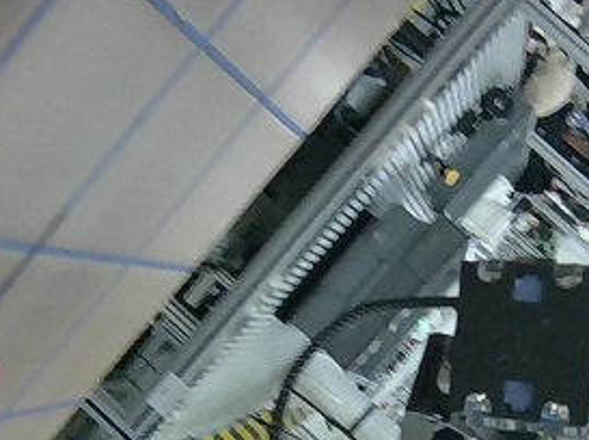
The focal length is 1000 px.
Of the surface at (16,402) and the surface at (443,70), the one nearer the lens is the surface at (16,402).
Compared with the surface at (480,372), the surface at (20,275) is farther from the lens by 67.4 cm.
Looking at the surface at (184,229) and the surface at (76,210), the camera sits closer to the surface at (76,210).
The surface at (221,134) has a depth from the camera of 111.4 cm.
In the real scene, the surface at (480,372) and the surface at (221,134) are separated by 86.0 cm, point to point.
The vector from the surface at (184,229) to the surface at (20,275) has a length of 32.0 cm.
